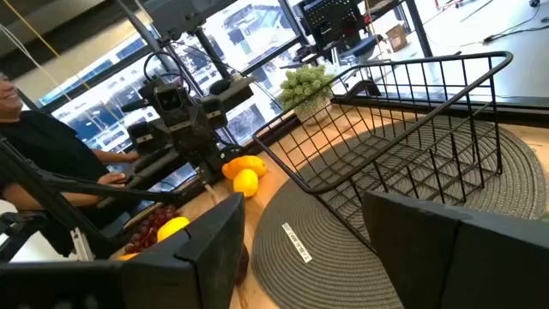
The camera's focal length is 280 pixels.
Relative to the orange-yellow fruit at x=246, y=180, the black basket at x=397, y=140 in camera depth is closer.
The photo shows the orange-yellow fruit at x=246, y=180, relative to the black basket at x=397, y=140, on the left.
